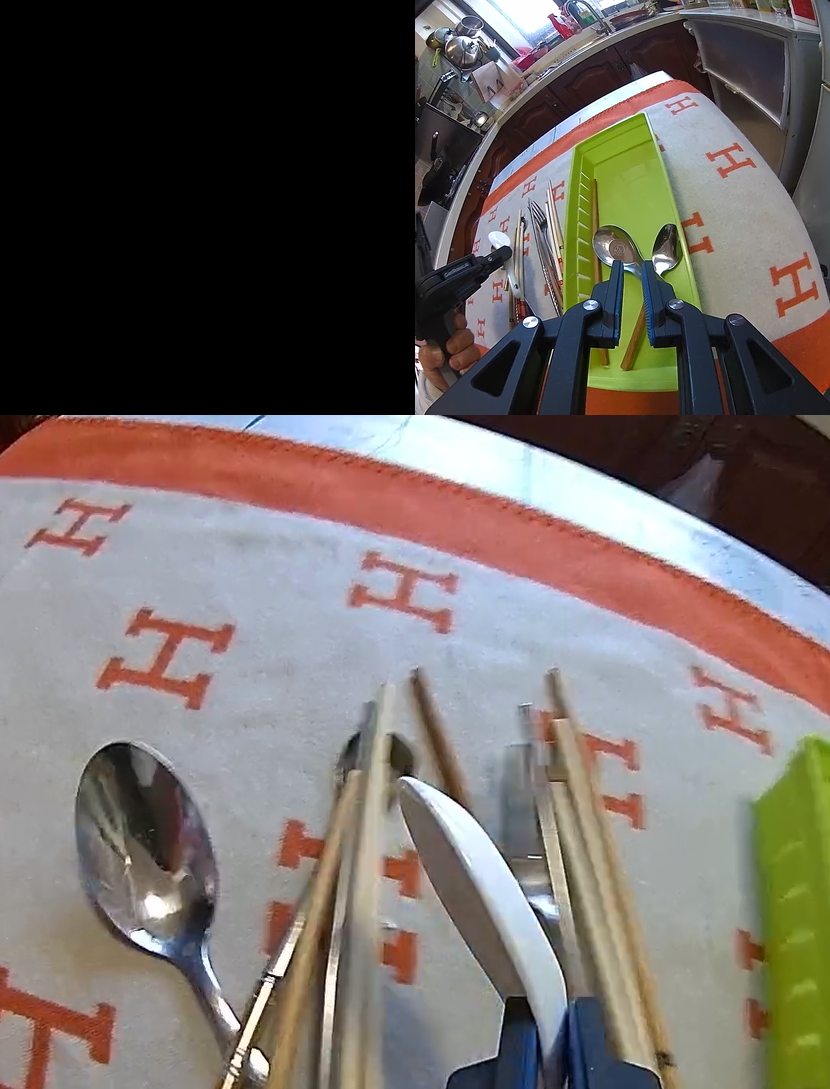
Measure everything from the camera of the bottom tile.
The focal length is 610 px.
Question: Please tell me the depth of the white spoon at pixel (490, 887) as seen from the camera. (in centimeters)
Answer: 11.4 centimeters

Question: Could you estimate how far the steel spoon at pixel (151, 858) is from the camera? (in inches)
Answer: 6.2 inches

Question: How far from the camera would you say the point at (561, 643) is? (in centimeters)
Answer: 27.6 centimeters

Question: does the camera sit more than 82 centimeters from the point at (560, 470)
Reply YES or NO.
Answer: NO

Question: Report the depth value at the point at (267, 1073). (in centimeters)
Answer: 14.1 centimeters

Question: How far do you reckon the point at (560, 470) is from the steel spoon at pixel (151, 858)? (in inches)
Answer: 14.9 inches

